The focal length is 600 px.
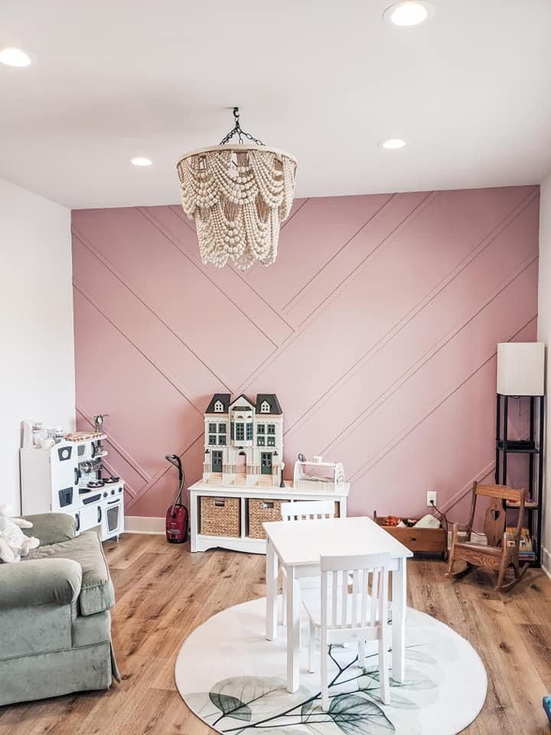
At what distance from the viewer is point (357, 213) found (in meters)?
4.79

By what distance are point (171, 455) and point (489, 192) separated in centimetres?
331

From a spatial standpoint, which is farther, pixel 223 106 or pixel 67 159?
pixel 67 159

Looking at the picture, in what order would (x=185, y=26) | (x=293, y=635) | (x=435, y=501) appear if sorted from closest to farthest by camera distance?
(x=185, y=26), (x=293, y=635), (x=435, y=501)

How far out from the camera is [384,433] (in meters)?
4.82

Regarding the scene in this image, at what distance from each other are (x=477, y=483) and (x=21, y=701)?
3.24 m

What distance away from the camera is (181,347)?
5094 millimetres

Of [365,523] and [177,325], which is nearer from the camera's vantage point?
[365,523]

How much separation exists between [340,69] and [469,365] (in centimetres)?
274

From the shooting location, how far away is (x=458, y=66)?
2.56 meters

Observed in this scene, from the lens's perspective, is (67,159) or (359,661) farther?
(67,159)

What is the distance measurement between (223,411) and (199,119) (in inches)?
93.2

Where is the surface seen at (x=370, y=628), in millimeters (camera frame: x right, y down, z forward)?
(419, 1149, 2646)

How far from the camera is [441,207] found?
4664 millimetres

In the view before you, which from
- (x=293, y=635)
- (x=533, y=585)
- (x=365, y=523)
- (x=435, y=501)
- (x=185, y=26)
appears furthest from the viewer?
(x=435, y=501)

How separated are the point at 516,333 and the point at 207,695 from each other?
334 centimetres

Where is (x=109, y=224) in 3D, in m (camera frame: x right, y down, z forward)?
(-1.42, -1.22, 5.15)

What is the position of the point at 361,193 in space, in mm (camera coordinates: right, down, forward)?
(673, -1361, 4707)

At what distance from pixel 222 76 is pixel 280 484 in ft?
9.91

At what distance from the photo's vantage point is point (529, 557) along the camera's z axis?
4.25 metres

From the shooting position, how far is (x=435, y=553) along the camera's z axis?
14.8ft

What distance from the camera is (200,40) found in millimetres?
2326

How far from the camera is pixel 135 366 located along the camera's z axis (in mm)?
5172
